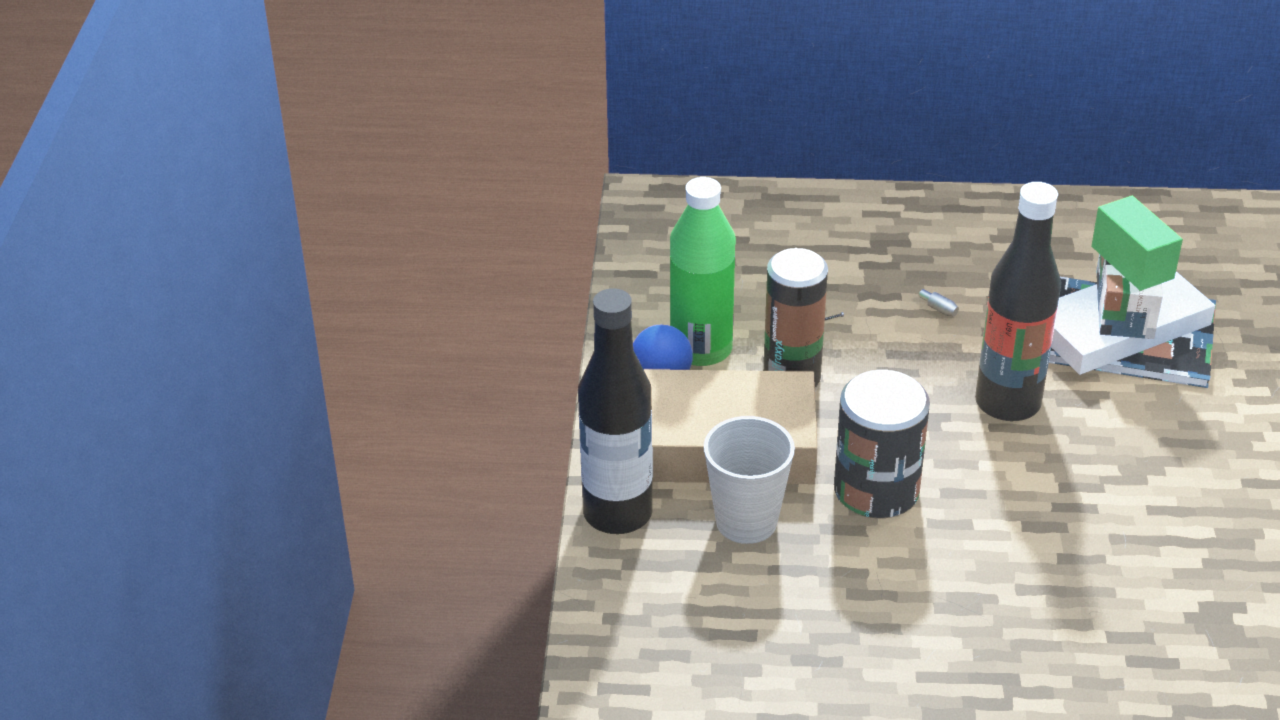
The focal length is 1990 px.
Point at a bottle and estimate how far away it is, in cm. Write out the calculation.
Location: (615, 423)
Edges: (579, 411), (651, 410)
Size in pixels = sqrt((651 - 579)^2 + (411 - 410)^2) = 72 px
Physical size: about 5.8 cm
Distance = focal length * physical size / size in pixels = 1990 * 5.8 / 72 = 160.3 cm
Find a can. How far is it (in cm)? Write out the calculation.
Location: (881, 444)
Edges: (872, 517), (888, 371)
Size in pixels = sqrt((888 - 872)^2 + (517 - 371)^2) = 147 px
Physical size: about 12.5 cm
Distance = focal length * physical size / size in pixels = 1990 * 12.5 / 147 = 169.2 cm
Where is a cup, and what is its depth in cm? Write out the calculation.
Location: (748, 456)
Edges: (744, 416), (763, 539)
Size in pixels = sqrt((763 - 744)^2 + (539 - 416)^2) = 124 px
Physical size: about 10.5 cm
Distance = focal length * physical size / size in pixels = 1990 * 10.5 / 124 = 168.5 cm
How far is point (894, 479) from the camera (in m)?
1.663
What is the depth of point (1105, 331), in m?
1.818
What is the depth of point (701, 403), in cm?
174.5
